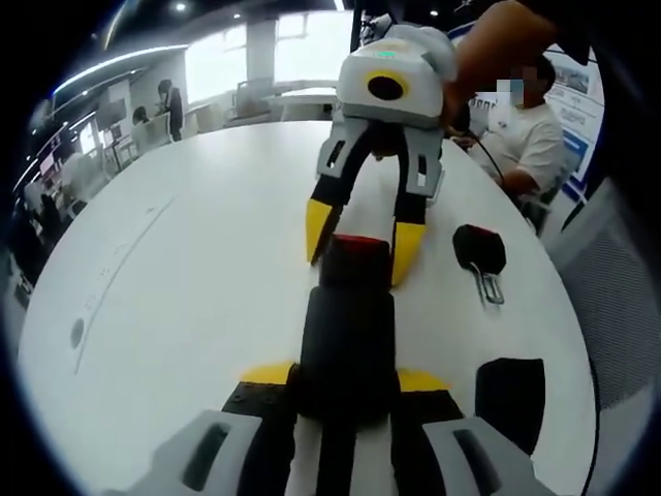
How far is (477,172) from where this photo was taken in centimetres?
40.5

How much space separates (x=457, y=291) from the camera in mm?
180

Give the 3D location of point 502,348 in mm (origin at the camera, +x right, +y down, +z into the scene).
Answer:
(138, 69, 141)

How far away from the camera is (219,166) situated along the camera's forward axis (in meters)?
0.348

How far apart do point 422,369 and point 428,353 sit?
0.013 metres

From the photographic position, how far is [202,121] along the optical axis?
9.046ft

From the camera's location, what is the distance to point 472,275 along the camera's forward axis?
19.3 centimetres

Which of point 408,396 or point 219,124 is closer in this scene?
point 408,396

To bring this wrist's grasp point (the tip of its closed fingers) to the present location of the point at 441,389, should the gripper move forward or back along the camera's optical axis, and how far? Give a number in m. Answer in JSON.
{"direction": "back", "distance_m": 0.038}

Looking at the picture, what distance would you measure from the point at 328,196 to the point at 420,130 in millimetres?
97

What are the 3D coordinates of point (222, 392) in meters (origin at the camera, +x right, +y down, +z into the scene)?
(-0.078, 0.082, 0.114)

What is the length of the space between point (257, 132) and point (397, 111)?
1.835 ft

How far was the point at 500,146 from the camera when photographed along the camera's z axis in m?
0.685

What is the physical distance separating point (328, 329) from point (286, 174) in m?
0.281

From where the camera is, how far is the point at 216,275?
0.584ft

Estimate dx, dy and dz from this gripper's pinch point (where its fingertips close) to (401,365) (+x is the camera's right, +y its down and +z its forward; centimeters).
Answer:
(3.8, 0.8, 2.1)

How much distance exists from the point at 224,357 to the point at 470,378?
0.586ft

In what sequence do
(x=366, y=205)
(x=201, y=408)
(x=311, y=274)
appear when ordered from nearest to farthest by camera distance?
1. (x=201, y=408)
2. (x=311, y=274)
3. (x=366, y=205)

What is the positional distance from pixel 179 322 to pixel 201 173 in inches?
12.84

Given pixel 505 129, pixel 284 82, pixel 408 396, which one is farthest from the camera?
pixel 284 82

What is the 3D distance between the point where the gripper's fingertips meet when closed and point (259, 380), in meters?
0.051

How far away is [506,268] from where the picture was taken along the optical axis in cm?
20.4

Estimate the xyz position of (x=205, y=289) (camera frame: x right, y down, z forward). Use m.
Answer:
(-0.118, 0.019, 0.166)

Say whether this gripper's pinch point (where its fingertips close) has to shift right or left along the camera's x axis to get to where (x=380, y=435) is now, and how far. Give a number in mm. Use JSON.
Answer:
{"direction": "right", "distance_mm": 21}

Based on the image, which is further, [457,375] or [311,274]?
[311,274]

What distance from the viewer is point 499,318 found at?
16.1 centimetres
